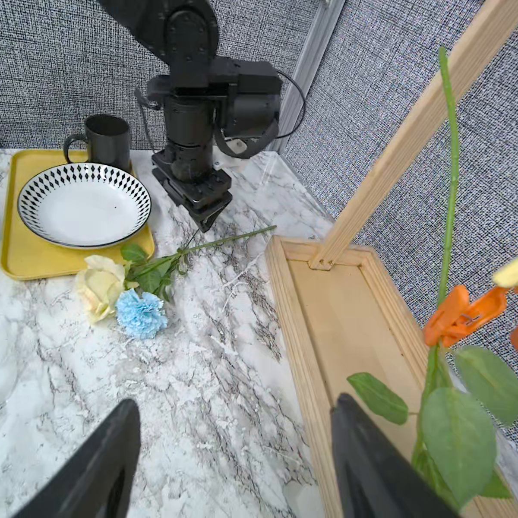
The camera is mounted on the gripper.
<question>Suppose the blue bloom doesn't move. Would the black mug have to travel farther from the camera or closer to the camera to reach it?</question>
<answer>Closer.</answer>
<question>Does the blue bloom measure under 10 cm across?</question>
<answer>Yes.</answer>
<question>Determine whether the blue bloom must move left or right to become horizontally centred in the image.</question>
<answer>Right.</answer>
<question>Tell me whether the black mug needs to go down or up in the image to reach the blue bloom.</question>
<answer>Down.</answer>
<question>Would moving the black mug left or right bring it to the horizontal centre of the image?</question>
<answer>Right.</answer>
